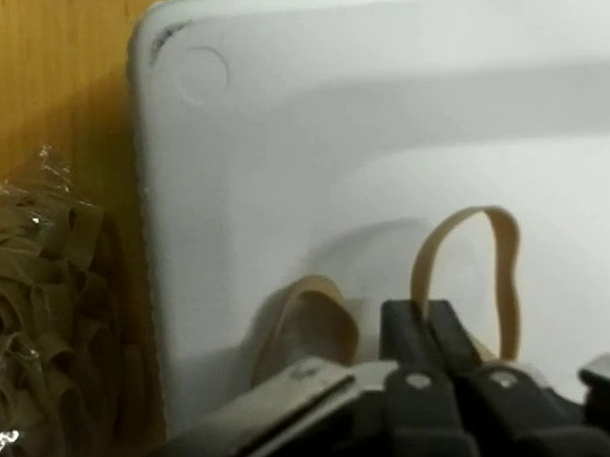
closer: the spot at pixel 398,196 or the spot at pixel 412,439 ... spot at pixel 412,439
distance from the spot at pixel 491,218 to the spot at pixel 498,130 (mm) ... 23
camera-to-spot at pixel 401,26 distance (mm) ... 180
